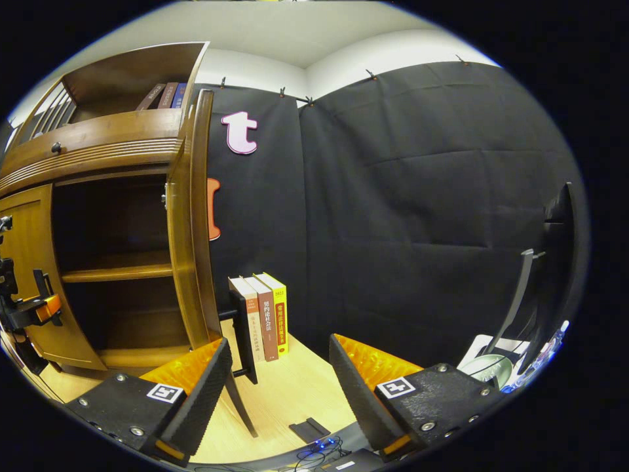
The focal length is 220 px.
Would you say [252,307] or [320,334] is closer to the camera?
[252,307]

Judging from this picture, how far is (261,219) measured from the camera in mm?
1071

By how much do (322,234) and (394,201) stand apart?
46.6cm

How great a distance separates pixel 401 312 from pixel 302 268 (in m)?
0.65

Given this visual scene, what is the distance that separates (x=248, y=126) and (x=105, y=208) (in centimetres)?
88.9

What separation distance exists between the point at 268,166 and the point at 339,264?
0.71m

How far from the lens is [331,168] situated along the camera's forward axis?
3.631 ft

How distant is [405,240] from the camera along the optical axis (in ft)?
2.58

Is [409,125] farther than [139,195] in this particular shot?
Yes

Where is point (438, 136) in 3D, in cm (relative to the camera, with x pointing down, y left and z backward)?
(-42.9, -50.4, -62.7)

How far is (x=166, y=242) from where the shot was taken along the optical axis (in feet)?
2.12

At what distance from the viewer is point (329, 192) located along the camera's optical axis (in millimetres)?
1125

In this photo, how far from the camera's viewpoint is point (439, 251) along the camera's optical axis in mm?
668

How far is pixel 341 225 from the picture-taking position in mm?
1065

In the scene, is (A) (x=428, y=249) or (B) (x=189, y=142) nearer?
(B) (x=189, y=142)

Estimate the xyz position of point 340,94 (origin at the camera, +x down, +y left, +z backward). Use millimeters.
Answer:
(-999, -213, -1030)

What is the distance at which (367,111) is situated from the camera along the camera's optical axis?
89.1cm

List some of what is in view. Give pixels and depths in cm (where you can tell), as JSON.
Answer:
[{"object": "bowl", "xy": [484, 371]}, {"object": "light wooden table", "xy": [295, 393], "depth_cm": 41.1}, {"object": "monitor", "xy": [553, 262]}]
